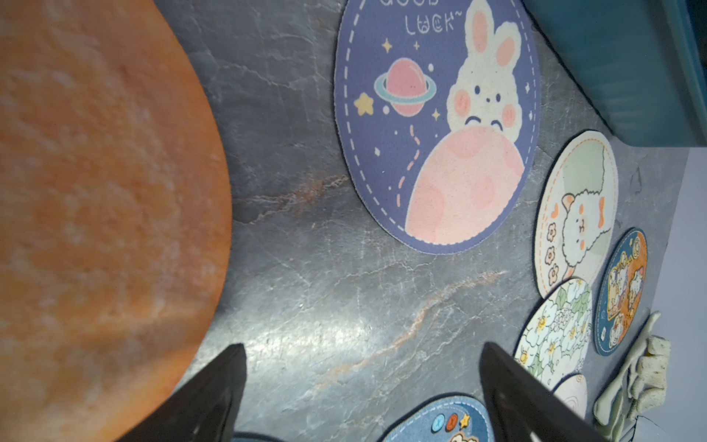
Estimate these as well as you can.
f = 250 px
The purple bunny coaster at <436, 126>: still ahead of the fingertips after they advance 7 centimeters in the direction they face?
yes
The orange coaster at <96, 210>: still ahead of the fingertips after they advance 3 centimeters in the direction they face?
no
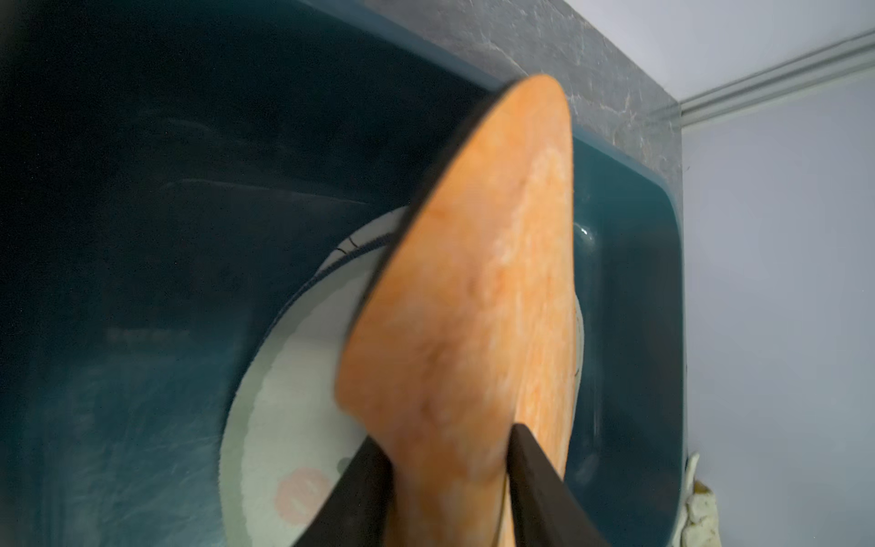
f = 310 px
The dark teal storage box at <630, 245>: still ahead of the fingertips after they advance 36 centimeters in the direction they face?
no
